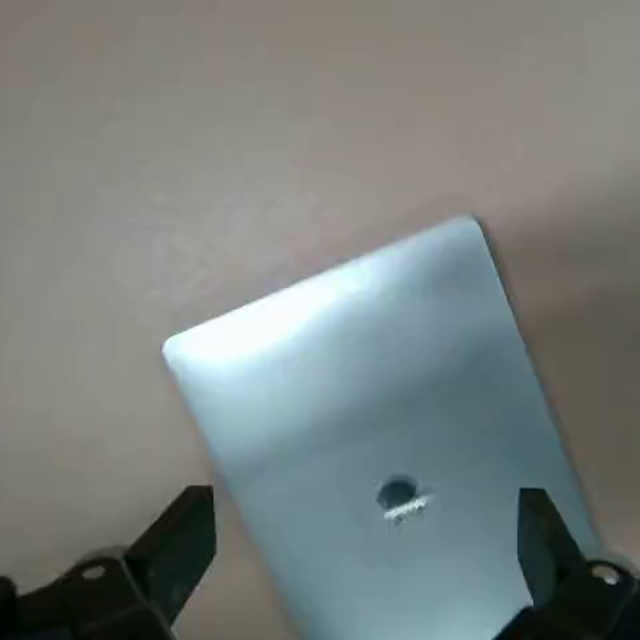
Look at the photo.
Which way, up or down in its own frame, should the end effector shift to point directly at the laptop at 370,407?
Shift down.

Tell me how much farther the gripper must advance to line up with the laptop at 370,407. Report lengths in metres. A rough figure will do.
0.18 m from the fingertips.

